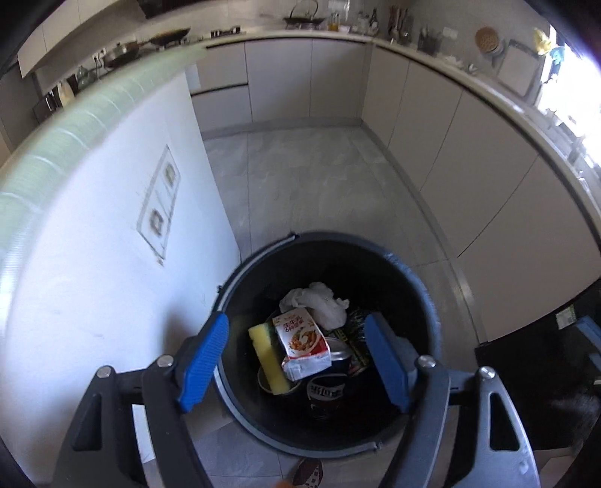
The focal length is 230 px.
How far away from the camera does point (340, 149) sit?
143.0 centimetres

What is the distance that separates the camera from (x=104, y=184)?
15.1 centimetres

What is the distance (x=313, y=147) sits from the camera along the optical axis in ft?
4.695

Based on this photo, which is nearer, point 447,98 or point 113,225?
point 113,225

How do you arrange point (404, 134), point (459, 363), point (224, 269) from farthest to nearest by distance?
point (404, 134)
point (459, 363)
point (224, 269)

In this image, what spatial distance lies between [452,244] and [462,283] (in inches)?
7.66

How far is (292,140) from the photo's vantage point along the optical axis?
4.861 ft

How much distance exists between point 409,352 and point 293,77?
165.4 centimetres

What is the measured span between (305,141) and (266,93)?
1.488 ft

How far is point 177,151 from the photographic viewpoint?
0.348 metres

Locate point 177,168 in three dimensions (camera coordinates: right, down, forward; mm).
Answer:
(-205, -154, 346)

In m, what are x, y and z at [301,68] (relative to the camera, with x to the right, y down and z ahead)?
(0.050, -1.228, 1.125)

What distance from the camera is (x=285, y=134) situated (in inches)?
59.80

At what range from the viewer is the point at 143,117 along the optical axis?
214 mm

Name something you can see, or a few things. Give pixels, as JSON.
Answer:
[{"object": "yellow sponge", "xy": [267, 356]}, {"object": "milk carton", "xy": [302, 343]}, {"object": "can", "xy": [325, 390]}, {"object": "black bin", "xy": [420, 300]}, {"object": "crumpled paper towel", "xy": [322, 304]}]

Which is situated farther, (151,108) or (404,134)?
(404,134)

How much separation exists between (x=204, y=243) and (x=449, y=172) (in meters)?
1.044

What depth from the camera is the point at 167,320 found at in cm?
25.9
